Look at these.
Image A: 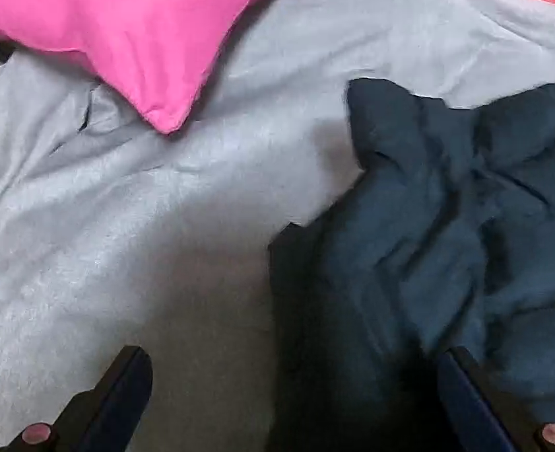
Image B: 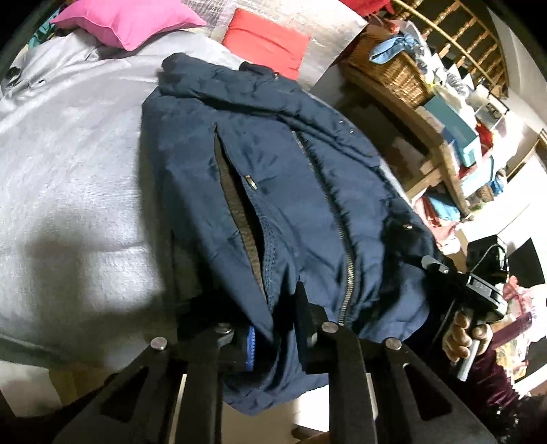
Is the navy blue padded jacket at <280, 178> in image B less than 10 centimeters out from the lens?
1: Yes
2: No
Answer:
2
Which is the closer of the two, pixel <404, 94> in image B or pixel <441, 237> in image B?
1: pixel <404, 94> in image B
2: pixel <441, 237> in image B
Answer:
1
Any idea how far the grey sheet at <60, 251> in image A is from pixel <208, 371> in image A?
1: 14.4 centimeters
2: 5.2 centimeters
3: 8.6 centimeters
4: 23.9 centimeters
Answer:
1
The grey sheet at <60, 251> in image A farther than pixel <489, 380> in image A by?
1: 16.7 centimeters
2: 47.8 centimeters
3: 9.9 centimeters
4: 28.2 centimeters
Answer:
1
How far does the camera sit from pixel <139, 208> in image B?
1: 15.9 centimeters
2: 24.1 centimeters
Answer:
1
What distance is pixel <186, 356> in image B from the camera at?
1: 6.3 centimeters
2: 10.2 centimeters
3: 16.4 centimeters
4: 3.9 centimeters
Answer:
1
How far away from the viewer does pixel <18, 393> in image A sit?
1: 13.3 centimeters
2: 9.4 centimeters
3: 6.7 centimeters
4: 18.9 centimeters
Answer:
4
